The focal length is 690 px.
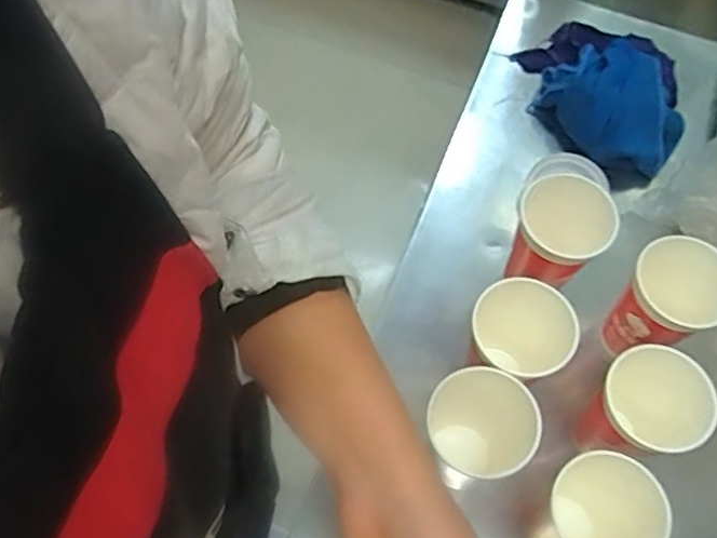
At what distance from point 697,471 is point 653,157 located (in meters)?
0.334

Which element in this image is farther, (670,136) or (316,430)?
(670,136)

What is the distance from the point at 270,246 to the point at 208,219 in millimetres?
102

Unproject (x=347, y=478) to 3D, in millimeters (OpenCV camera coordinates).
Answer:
(-6, 109, 356)

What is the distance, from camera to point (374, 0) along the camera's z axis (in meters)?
2.019

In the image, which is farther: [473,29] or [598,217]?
[473,29]

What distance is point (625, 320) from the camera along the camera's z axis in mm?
613

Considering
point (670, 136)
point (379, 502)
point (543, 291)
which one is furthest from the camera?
point (670, 136)

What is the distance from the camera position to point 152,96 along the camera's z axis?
205 mm

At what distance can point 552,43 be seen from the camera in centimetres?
84.7

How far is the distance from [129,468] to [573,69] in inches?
27.53

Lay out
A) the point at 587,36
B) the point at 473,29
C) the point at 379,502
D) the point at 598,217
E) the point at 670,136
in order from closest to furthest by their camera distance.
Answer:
1. the point at 379,502
2. the point at 598,217
3. the point at 670,136
4. the point at 587,36
5. the point at 473,29

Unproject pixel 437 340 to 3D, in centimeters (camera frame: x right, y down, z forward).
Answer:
(7.8, 7.1, 68.0)

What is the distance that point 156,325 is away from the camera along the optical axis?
0.233 meters

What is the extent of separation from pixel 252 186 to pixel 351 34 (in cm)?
176.3

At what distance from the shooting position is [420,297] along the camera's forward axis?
0.699m

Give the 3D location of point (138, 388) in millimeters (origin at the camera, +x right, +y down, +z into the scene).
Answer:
(-72, 39, 223)

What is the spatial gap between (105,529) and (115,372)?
0.158 feet

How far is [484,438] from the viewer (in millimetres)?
609

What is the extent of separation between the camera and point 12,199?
0.182m

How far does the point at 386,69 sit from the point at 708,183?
4.597 feet

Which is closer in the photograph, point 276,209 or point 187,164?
point 187,164

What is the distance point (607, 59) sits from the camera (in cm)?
76.0
